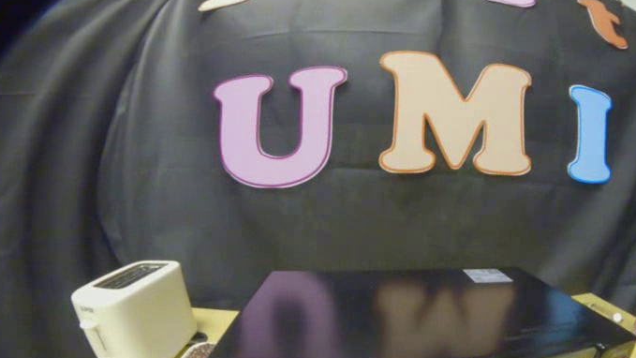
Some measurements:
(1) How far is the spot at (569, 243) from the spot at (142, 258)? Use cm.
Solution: 108.2 centimetres.
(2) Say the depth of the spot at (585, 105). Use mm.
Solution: 556 millimetres.
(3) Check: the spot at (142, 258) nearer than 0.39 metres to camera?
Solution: No.
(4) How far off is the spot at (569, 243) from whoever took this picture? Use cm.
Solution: 55.1 centimetres.
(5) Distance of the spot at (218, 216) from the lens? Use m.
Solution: 0.657 metres.
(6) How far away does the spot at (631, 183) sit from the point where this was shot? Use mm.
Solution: 516 millimetres.
